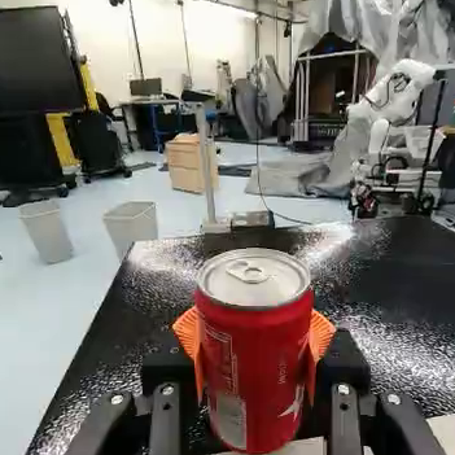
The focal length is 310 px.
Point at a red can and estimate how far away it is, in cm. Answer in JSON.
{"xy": [253, 297], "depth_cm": 13.8}
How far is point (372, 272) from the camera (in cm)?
37.3
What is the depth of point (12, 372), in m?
1.307
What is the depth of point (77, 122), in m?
4.079
